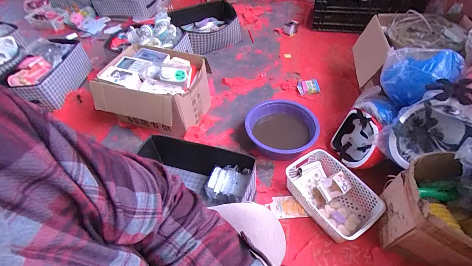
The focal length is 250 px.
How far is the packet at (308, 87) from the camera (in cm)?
133.5
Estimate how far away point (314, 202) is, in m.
0.83
